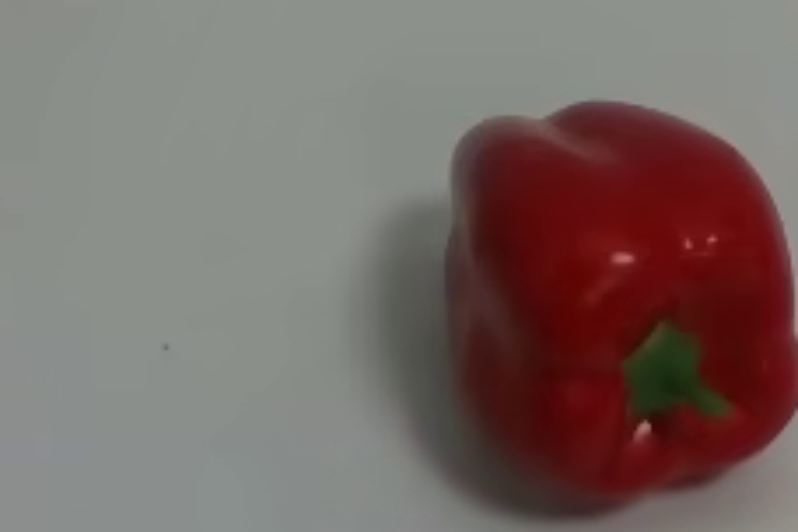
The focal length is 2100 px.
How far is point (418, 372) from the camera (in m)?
0.47
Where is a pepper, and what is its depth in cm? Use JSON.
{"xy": [621, 281], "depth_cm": 42.3}
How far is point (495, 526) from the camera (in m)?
0.45
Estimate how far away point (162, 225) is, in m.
0.50
